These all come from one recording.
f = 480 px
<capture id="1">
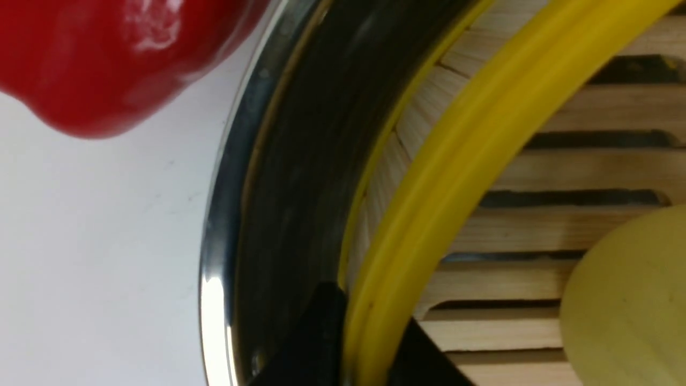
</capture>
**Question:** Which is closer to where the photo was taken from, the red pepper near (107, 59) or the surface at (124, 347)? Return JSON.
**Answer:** {"result": "red pepper near (107, 59)"}

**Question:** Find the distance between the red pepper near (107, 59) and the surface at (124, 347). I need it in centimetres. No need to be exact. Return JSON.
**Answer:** {"result_cm": 13}

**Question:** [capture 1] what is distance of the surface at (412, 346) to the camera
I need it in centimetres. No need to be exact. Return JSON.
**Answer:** {"result_cm": 9}

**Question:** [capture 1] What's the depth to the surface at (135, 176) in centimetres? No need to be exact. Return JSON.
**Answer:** {"result_cm": 18}

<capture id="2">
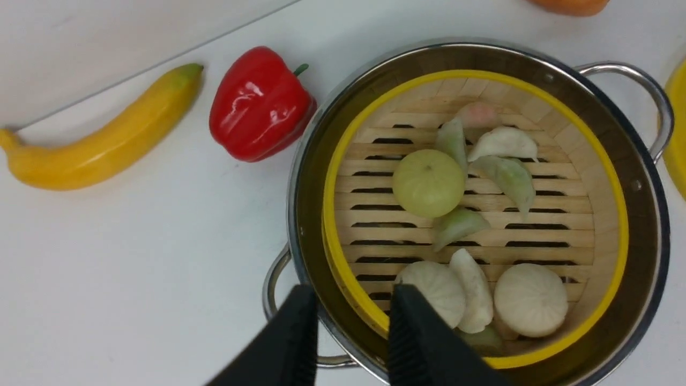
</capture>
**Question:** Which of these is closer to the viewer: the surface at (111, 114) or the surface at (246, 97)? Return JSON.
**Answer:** {"result": "surface at (246, 97)"}

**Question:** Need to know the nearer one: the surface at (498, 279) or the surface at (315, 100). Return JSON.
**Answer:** {"result": "surface at (498, 279)"}

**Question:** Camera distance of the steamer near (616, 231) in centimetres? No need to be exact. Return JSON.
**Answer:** {"result_cm": 36}

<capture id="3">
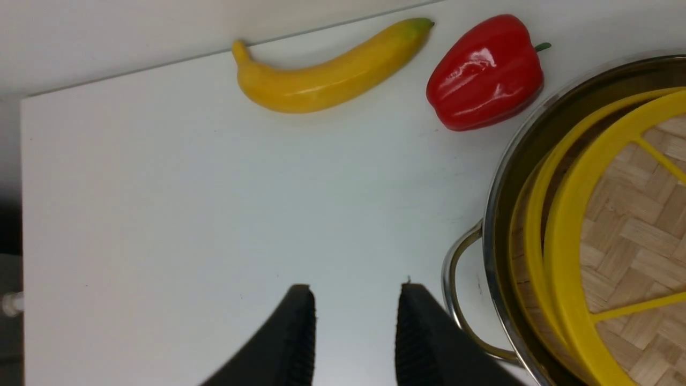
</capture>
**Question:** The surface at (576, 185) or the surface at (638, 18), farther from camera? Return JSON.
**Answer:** {"result": "surface at (638, 18)"}

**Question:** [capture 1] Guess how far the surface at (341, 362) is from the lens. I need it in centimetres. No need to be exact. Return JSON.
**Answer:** {"result_cm": 8}

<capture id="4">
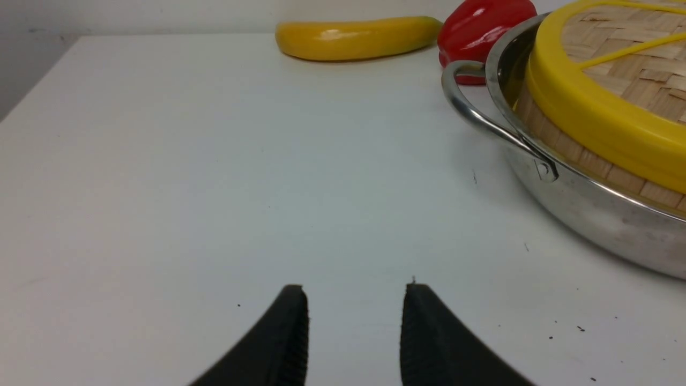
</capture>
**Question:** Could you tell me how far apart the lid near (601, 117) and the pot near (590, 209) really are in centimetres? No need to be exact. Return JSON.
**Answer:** {"result_cm": 5}

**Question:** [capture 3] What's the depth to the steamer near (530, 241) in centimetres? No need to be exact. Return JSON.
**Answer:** {"result_cm": 32}

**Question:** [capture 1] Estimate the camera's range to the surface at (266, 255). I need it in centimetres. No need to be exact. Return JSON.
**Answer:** {"result_cm": 12}

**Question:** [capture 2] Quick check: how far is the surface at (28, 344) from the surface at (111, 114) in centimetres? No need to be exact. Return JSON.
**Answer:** {"result_cm": 21}

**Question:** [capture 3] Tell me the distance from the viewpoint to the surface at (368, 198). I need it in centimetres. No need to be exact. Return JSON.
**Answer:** {"result_cm": 42}

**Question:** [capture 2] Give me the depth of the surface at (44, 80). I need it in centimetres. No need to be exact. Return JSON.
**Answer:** {"result_cm": 41}

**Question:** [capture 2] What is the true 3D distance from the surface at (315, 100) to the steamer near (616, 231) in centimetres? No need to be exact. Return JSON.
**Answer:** {"result_cm": 26}

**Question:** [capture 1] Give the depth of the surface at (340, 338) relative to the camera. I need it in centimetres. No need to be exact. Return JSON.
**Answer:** {"result_cm": 9}

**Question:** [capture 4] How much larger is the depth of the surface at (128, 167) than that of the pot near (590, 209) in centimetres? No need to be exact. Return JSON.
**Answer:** {"result_cm": 11}

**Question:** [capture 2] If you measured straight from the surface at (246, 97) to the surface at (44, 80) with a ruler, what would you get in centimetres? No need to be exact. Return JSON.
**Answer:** {"result_cm": 18}

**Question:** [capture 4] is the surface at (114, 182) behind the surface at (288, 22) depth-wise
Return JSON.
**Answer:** {"result": false}

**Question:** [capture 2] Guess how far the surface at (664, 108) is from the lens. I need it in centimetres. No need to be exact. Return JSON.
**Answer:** {"result_cm": 37}

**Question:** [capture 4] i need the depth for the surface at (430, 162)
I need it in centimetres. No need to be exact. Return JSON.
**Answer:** {"result_cm": 38}

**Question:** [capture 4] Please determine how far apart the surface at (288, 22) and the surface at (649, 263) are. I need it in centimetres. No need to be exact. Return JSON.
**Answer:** {"result_cm": 44}

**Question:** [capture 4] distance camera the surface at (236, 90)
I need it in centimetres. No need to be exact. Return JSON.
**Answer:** {"result_cm": 46}

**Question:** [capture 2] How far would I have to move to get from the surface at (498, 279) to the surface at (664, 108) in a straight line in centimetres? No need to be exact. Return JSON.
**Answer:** {"result_cm": 19}

